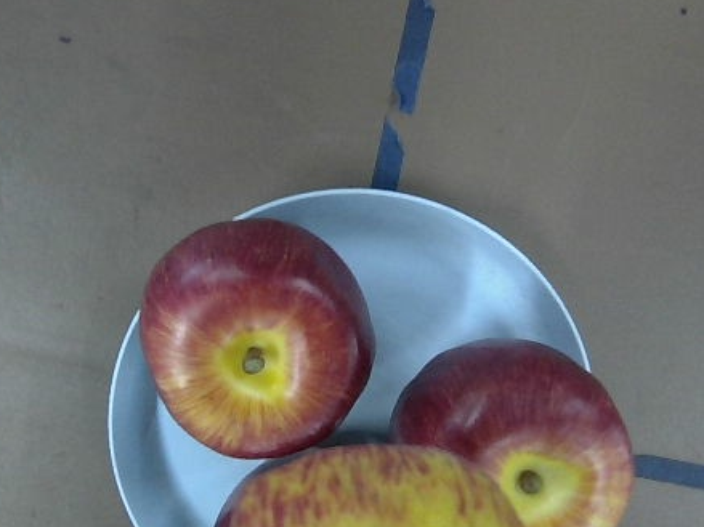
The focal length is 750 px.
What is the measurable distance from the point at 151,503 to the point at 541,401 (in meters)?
0.16

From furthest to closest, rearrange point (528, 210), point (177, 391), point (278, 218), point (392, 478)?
1. point (528, 210)
2. point (278, 218)
3. point (177, 391)
4. point (392, 478)

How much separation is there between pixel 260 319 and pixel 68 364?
0.372ft

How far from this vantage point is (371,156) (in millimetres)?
283

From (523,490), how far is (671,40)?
0.566 ft

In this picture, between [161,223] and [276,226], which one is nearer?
[276,226]

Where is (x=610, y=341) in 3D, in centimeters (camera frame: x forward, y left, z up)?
(29.6, -10.1, -3.1)

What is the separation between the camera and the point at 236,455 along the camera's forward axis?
8.99 inches

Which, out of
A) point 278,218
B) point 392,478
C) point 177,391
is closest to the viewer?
point 392,478

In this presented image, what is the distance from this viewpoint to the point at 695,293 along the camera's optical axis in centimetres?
29.5

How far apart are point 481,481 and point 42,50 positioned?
9.05 inches

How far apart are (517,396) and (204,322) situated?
3.84 inches

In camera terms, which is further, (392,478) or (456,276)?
(456,276)

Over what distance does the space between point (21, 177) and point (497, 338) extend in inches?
7.56

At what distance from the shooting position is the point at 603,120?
28.5 centimetres

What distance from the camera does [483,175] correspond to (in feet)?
0.94

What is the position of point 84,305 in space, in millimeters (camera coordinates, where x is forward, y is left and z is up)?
(287, 105, -16)

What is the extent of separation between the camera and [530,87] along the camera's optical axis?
0.927ft

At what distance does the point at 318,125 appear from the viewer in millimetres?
281

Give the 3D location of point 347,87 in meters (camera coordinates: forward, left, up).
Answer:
(0.280, 0.002, 0.065)

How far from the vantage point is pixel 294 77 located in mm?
278

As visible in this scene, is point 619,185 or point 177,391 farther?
point 619,185

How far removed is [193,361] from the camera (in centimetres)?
22.0
